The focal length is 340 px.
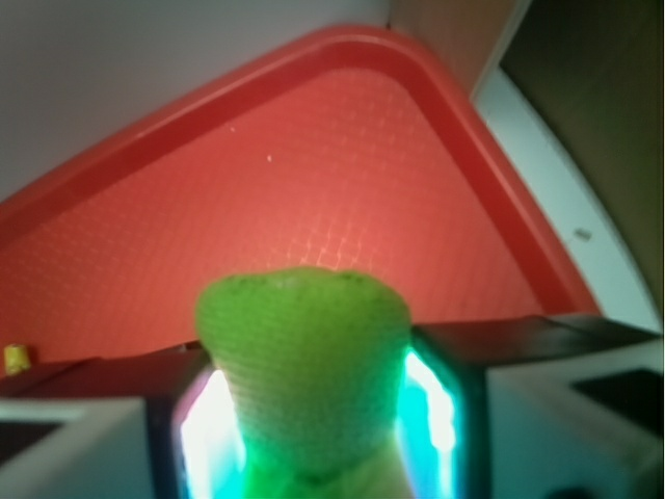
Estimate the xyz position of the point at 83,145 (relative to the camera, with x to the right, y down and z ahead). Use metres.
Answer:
(-0.137, -0.065, 0.194)

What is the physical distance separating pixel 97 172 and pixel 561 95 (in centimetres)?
26.1

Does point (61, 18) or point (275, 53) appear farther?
point (275, 53)

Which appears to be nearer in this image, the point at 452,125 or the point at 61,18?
the point at 61,18

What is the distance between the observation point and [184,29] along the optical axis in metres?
0.162

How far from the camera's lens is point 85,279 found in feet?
0.625

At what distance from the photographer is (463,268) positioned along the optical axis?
17.2 cm

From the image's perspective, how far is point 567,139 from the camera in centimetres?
17.6

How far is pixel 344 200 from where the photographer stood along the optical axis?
18.5 cm

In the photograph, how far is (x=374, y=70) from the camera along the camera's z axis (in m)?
0.198

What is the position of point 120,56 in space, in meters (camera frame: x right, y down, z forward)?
(-0.097, -0.098, 0.160)

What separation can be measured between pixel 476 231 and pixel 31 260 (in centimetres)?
25.7

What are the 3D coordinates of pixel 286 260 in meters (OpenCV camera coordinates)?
(-0.016, 0.003, 0.182)

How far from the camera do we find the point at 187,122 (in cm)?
19.5

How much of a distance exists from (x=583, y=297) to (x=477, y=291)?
46 millimetres

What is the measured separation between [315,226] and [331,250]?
1.6 cm

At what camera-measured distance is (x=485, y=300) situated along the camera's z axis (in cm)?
16.8

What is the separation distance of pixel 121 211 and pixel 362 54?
0.168 metres

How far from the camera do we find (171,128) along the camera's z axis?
0.195 meters

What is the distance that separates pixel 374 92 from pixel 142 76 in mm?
127
